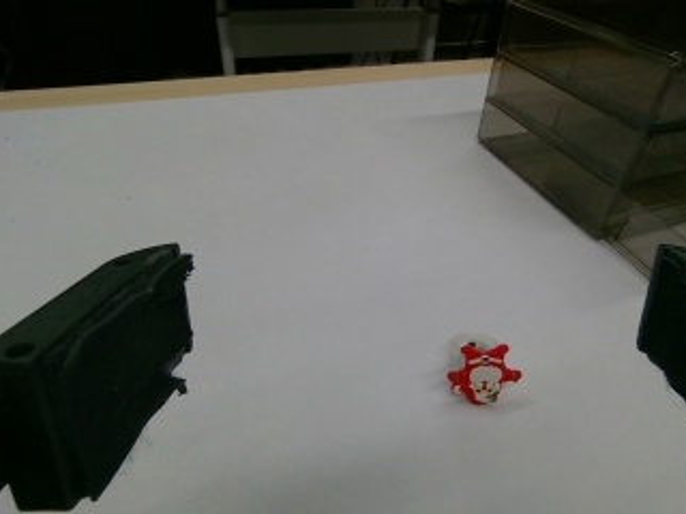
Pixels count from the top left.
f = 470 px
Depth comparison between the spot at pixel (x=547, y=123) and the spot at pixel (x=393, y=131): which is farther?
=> The spot at pixel (x=393, y=131).
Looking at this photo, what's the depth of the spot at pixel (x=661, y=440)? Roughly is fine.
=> 174 mm.
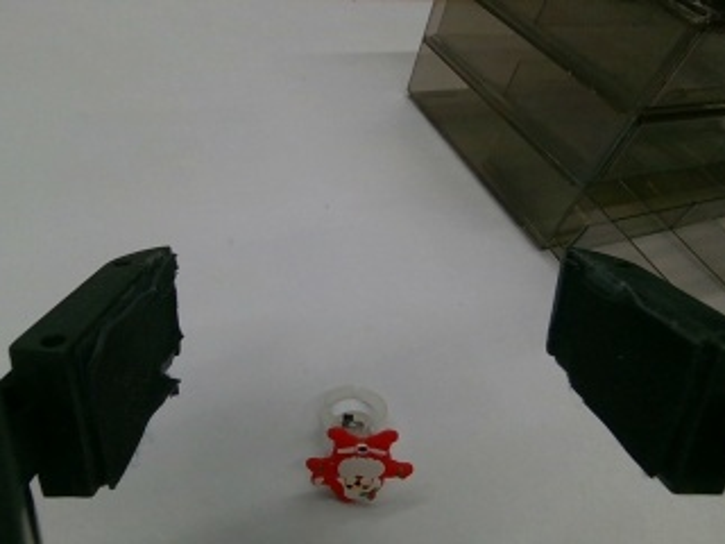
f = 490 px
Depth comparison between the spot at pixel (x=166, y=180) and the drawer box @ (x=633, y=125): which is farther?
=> The spot at pixel (x=166, y=180).
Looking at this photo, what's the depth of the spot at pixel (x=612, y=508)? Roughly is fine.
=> 159 mm.
